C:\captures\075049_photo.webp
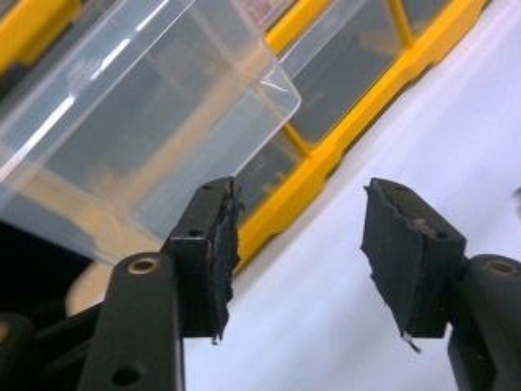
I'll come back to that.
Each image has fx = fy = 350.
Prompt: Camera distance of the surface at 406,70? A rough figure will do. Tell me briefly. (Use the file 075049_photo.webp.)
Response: It's roughly 277 mm from the lens.

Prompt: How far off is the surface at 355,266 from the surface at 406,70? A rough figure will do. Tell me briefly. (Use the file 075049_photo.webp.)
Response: approx 161 mm

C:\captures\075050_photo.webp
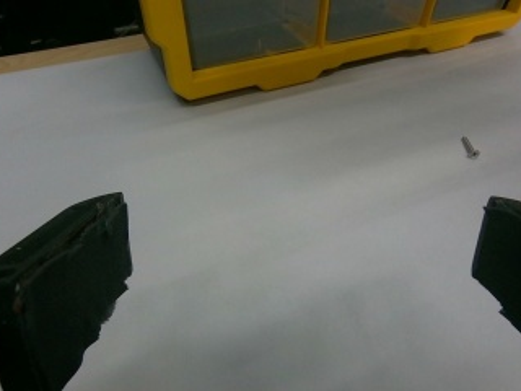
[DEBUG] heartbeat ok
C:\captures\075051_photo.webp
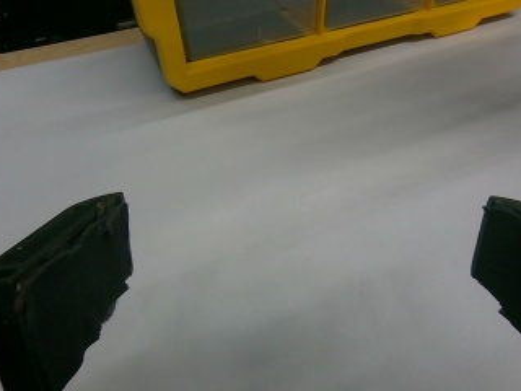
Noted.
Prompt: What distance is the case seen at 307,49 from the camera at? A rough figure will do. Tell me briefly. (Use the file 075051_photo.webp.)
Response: I'd say 292 mm.

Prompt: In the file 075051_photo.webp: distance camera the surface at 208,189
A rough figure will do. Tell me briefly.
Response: Somewhere near 216 mm.

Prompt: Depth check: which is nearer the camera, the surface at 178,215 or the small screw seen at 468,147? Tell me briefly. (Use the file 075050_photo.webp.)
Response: The surface at 178,215 is in front.

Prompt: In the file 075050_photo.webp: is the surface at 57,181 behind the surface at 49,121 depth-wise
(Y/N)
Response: N

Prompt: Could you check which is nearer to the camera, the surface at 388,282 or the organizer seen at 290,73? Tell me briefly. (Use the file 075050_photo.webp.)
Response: The surface at 388,282, it seems.

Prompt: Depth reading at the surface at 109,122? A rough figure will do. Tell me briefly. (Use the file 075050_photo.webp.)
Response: Depth: 275 mm.

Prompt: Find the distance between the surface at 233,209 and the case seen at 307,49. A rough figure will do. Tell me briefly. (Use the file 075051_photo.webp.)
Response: It's about 165 mm.

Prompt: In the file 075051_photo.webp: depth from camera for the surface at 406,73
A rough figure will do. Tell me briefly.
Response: Around 301 mm.

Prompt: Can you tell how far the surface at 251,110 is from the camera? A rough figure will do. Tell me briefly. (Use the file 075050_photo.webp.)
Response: It's 287 mm away.

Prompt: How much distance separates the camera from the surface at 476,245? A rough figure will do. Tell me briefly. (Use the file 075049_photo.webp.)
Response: 201 mm.

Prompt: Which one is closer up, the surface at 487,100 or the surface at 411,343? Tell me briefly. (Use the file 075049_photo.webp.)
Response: It's the surface at 411,343.

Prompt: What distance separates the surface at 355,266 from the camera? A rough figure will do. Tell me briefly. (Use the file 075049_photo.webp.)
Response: Around 237 mm.

